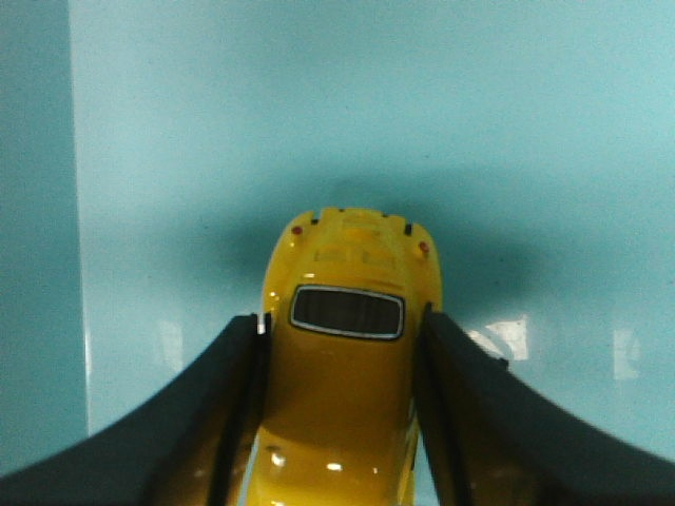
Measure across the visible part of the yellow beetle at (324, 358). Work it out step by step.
Physical size ~ 3.2 cm
Endpoints: (270, 354), (412, 365)
Apparent size = sqrt((412 - 270)**2 + (365 - 354)**2) = 142 px
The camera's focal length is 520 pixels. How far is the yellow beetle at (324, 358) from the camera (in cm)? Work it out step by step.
Distance = focal length * physical size / apparent size = 520 * 3.2 / 142 = 11.7 cm
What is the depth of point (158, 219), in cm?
17.5
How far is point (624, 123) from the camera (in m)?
0.16
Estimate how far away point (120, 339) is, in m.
0.18
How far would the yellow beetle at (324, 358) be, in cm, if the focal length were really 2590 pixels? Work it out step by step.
Distance = focal length * physical size / apparent size = 2590 * 3.2 / 142 = 58.4 cm
